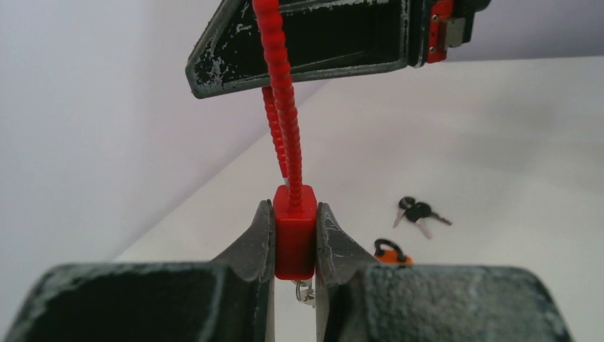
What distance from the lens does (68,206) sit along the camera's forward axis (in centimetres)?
54.2

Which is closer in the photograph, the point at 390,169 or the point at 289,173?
the point at 289,173

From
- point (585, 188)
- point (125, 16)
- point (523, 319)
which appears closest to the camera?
point (523, 319)

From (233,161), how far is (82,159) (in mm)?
297

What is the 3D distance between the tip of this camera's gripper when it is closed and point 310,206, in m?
0.027

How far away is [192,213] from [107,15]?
1.271 feet

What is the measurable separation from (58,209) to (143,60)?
309 mm

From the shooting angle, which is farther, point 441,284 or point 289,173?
point 289,173

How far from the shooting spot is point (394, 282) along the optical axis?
0.111 ft

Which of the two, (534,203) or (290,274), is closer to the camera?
(290,274)

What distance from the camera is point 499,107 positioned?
1.725 ft

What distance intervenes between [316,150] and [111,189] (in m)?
0.406

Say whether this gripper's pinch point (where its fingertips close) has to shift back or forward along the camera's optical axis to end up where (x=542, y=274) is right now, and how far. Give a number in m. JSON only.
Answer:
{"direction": "forward", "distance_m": 0.155}

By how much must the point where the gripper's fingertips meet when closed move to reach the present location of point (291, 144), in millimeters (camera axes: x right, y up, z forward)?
(-1, 26, -54)

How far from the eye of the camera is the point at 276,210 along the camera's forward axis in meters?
0.123

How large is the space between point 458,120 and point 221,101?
495mm

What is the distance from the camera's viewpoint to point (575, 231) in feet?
1.067

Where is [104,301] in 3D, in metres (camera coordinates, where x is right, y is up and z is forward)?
(-0.021, -0.014, 0.032)

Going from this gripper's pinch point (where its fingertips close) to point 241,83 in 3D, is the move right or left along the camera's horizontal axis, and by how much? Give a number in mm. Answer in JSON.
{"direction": "left", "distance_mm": 21}

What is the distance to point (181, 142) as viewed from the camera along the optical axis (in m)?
0.660

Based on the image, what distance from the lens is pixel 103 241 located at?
0.591 meters

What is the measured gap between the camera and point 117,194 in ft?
1.941

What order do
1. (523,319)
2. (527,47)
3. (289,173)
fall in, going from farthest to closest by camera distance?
(527,47)
(289,173)
(523,319)

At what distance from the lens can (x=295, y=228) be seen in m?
0.117

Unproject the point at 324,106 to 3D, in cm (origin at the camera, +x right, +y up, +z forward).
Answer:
(5.2, 16.6, 78.2)

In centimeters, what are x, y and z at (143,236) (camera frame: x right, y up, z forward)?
(-33.0, -13.4, 62.6)

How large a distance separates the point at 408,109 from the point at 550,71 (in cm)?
25.3
